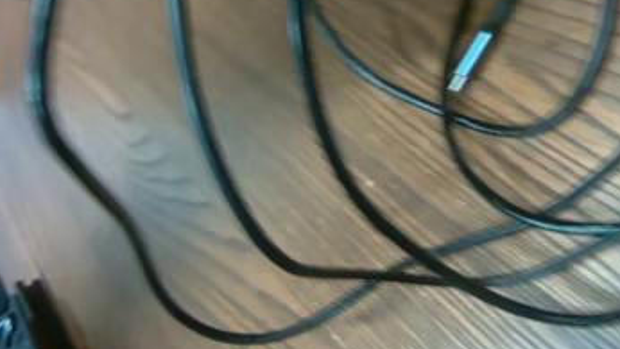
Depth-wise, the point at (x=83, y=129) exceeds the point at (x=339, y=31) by 22.3 centimeters.
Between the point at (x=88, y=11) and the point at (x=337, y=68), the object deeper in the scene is the point at (x=88, y=11).
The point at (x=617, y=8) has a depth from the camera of 20.1 centimeters.
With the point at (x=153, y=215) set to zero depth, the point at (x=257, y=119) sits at -8.2 centimeters.
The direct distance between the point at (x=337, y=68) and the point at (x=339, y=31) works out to 2.0 centimeters.
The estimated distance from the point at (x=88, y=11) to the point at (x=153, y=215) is 21.3 centimeters.
